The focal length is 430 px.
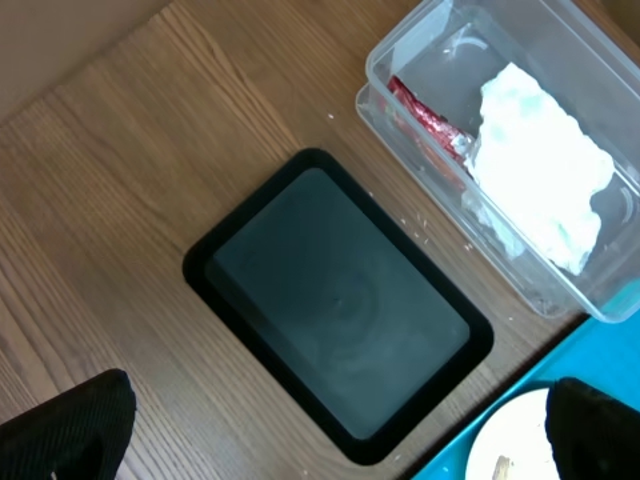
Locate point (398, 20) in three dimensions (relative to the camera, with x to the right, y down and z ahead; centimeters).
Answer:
(8.9, -25.0, 48.8)

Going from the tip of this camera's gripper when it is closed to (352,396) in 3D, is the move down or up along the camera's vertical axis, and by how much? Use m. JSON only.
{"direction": "down", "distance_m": 0.125}

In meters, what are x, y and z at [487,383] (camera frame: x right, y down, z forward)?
(0.174, 0.149, 0.438)

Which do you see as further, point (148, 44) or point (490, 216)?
point (148, 44)

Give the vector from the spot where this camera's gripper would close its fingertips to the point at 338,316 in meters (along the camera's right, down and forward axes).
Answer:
(0.015, 0.045, 0.353)

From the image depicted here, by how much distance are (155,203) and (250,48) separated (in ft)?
0.655

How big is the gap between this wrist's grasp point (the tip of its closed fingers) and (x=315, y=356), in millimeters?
360

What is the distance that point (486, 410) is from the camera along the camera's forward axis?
0.431 m

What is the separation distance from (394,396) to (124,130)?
40.1cm

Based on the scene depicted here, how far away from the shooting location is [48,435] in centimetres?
7.1

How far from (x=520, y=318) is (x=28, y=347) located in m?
0.509

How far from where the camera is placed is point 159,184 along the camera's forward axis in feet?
1.539

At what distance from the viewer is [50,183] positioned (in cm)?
47.1

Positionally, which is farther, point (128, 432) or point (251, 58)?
point (251, 58)

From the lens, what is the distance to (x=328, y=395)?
43.9 centimetres

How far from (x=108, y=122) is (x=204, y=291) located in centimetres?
21.2

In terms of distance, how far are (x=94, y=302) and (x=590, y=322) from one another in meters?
0.517

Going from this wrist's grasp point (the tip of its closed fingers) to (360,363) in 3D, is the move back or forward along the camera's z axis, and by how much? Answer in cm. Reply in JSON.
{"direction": "forward", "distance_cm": 34.7}

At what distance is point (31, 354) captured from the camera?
45.1 centimetres

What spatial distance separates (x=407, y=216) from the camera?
46.1 centimetres

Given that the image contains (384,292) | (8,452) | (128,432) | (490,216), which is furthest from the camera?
(384,292)

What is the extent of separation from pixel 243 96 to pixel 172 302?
0.762ft

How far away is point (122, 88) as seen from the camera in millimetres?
482

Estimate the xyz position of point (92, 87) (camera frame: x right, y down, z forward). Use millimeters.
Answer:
(-247, -166, 483)

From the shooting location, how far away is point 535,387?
1.429ft

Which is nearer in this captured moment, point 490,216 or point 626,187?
point 490,216

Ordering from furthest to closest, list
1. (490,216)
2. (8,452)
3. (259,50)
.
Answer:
(259,50) > (490,216) > (8,452)
